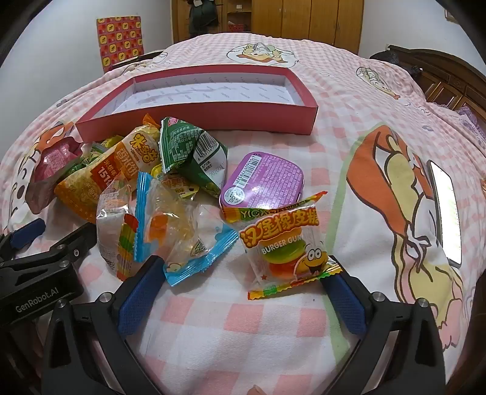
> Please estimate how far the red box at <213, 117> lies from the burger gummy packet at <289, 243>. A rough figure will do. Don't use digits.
Five inches
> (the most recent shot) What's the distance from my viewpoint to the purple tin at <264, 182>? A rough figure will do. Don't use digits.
Five inches
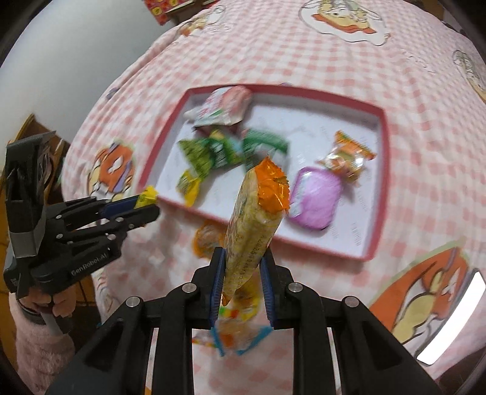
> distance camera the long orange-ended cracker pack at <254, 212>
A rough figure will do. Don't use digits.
Three inches
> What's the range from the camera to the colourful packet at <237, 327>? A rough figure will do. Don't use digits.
Six inches
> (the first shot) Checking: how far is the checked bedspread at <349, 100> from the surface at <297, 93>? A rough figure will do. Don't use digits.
Four inches
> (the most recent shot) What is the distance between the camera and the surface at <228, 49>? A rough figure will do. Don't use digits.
Twelve inches
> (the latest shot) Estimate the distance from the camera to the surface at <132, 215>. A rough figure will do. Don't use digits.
Six inches
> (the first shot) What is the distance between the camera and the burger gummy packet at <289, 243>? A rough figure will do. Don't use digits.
Three inches
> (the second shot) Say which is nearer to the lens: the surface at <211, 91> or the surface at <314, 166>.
The surface at <314, 166>
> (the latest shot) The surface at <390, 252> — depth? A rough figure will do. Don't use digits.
Six inches
